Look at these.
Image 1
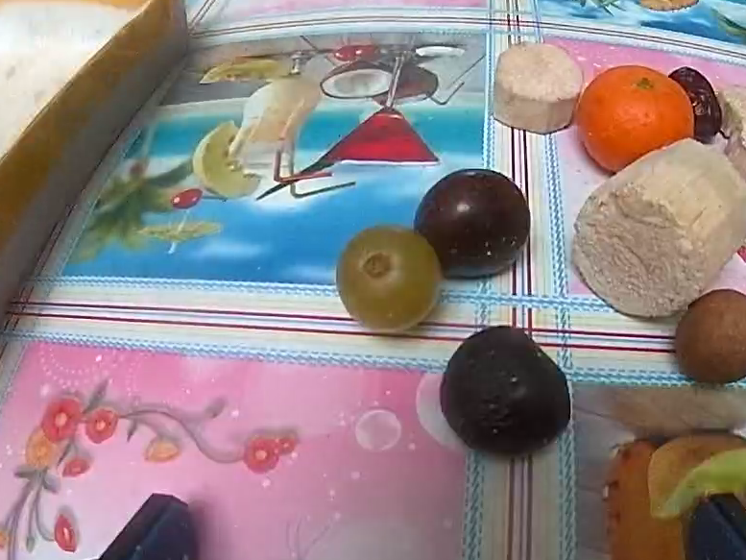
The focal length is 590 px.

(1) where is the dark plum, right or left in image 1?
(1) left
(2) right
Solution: 2
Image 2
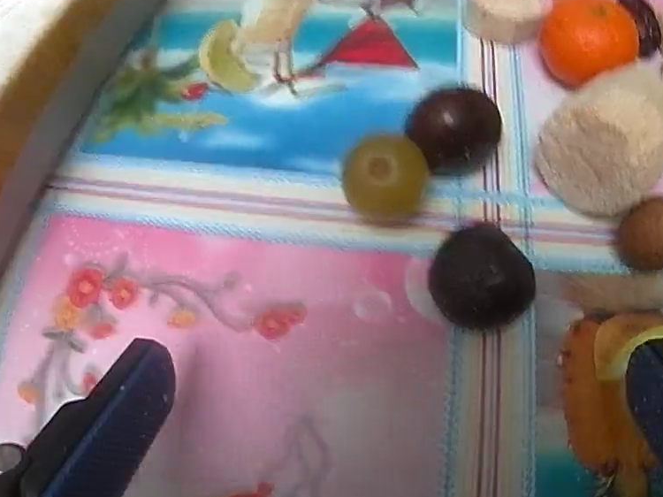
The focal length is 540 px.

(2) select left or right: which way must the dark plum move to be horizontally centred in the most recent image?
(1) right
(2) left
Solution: 2
